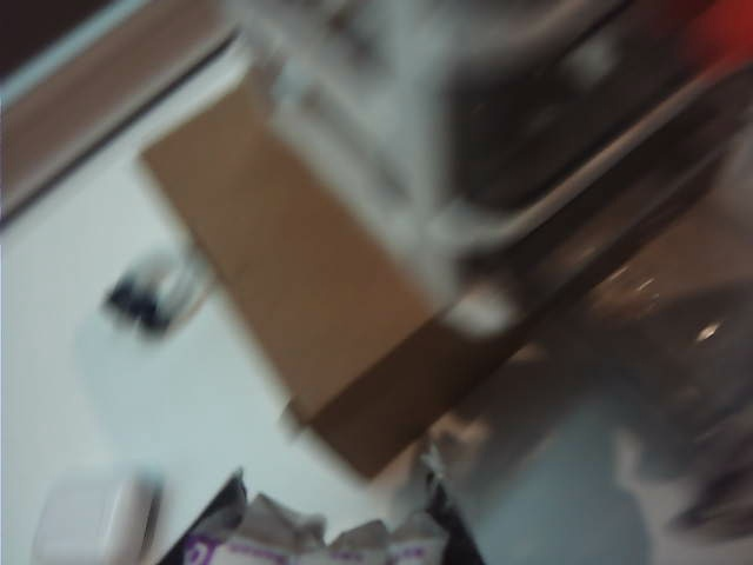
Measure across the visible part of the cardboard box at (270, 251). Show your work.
Real size ≈ 18.8 cm
Edge pixels: (158, 141), (439, 415)
Size in the image = sqrt((439 - 158)^2 + (415 - 141)^2) = 392 px
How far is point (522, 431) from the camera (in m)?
0.250
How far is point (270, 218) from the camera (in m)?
0.223
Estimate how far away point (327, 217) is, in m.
0.217
